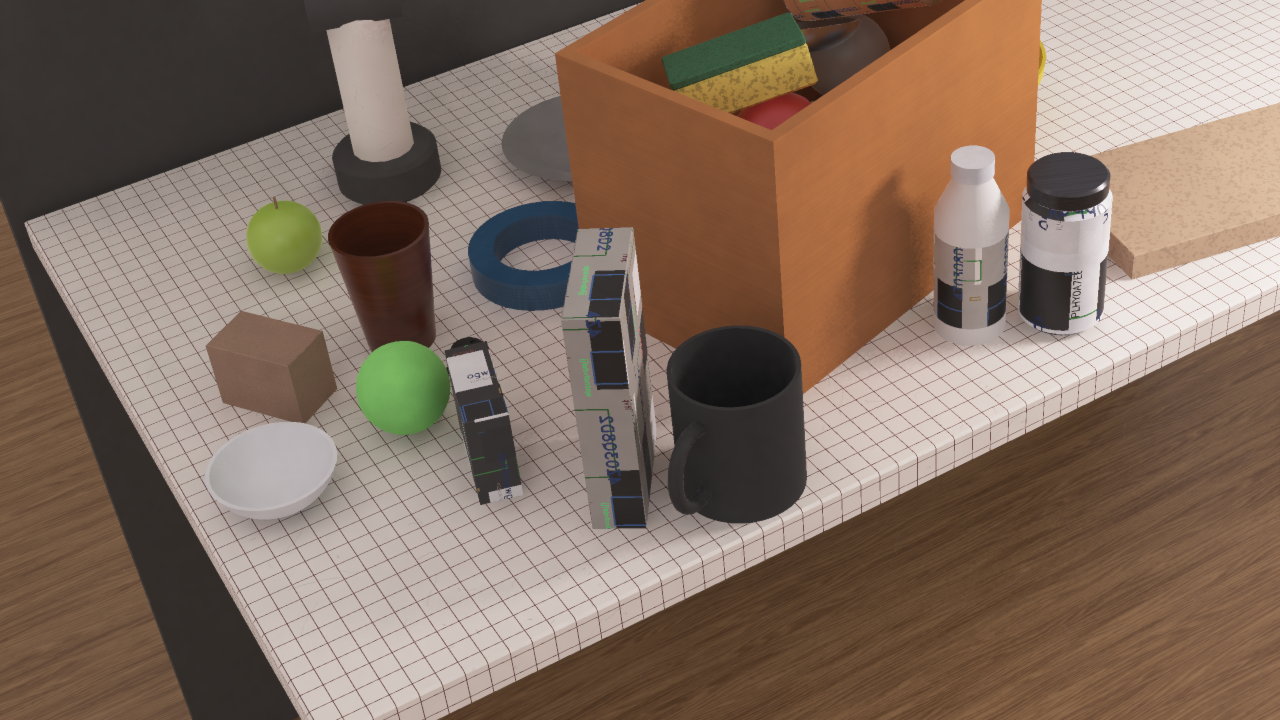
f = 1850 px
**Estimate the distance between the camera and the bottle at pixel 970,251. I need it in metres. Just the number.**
1.30

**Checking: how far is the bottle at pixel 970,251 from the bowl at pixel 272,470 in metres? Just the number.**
0.51

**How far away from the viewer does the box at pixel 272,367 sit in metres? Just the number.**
1.32

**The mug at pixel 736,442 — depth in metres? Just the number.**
1.18

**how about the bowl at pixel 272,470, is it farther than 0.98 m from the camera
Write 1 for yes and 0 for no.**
1

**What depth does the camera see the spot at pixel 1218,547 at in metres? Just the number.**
2.16

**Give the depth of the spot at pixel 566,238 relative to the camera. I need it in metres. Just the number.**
1.50

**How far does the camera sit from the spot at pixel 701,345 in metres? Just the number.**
1.23

